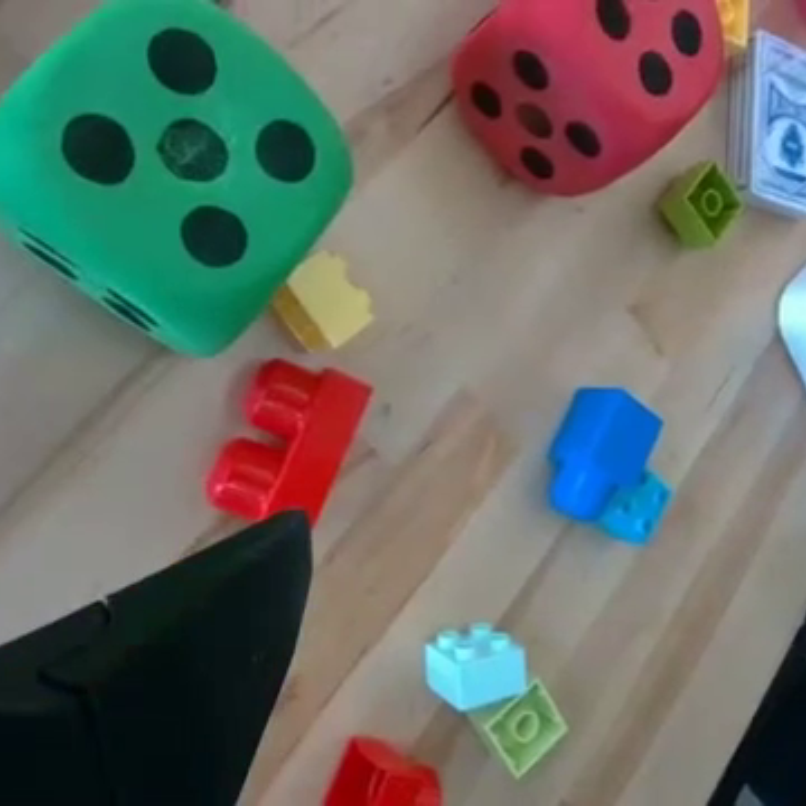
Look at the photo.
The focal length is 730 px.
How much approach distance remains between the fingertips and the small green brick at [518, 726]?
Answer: Roughly 15.8 cm.
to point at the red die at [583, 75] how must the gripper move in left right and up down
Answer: Right: 1.6 cm / up: 8.0 cm.
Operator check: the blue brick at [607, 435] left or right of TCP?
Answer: Right.
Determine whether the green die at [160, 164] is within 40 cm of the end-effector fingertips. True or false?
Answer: True.
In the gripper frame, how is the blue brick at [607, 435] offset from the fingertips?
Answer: Right: 3.4 cm / down: 6.7 cm / forward: 20.6 cm.
